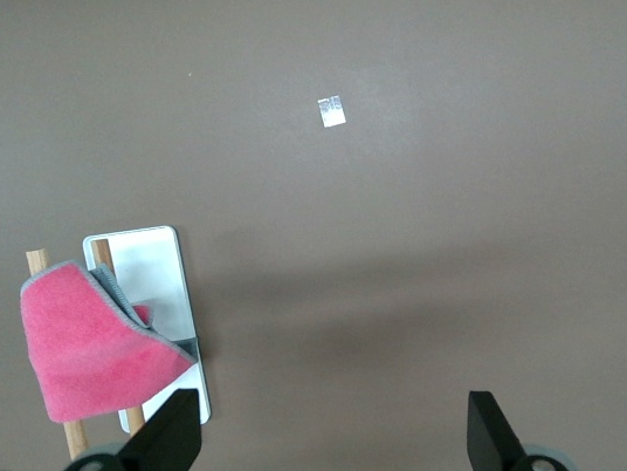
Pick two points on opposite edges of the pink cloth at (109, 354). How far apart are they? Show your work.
Physical span: about 13.8 cm
Edges: (80, 266), (127, 406)
Span in pixels = sqrt((127 - 80)^2 + (406 - 266)^2) = 148 px
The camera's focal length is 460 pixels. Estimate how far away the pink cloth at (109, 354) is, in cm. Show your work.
Distance = focal length * physical span / span in pixels = 460 * 13.8 / 148 = 42.9 cm
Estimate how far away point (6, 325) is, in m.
0.53
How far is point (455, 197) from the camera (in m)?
0.51
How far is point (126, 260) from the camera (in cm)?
52.0
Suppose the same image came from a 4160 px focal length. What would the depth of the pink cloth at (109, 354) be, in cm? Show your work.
Distance = focal length * physical span / span in pixels = 4160 * 13.8 / 148 = 387.9 cm
